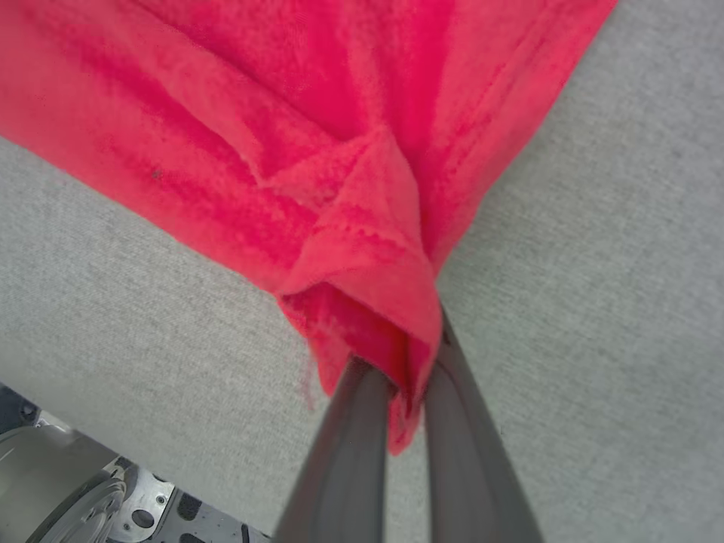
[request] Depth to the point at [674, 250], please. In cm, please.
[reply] 11.2 cm
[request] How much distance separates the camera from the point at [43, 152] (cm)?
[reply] 14.6 cm
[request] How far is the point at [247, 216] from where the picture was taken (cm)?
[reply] 13.3 cm
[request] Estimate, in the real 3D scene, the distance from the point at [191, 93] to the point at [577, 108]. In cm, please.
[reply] 12.8 cm
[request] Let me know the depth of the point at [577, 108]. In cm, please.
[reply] 11.1 cm
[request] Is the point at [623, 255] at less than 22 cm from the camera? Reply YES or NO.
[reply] YES
